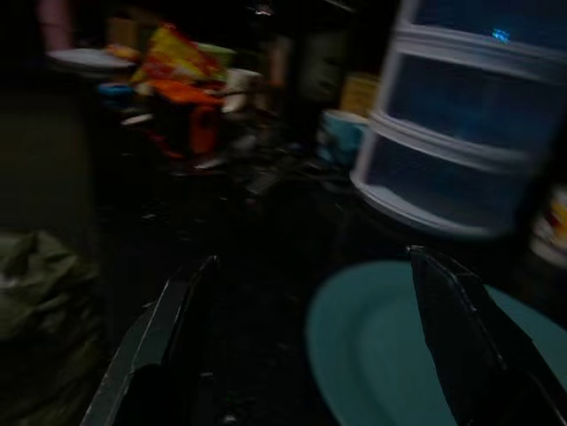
In camera coordinates, the spot at pixel [508, 51] has a depth of 39.5 centimetres.
The depth of the spot at pixel [529, 244] is 50.5 centimetres.
The depth of the spot at pixel [559, 402] is 6.0 centimetres.
The spot at pixel [213, 163] is at a depth of 56.8 centimetres.
The camera is separated from the spot at pixel [354, 111] by 76.3 centimetres.
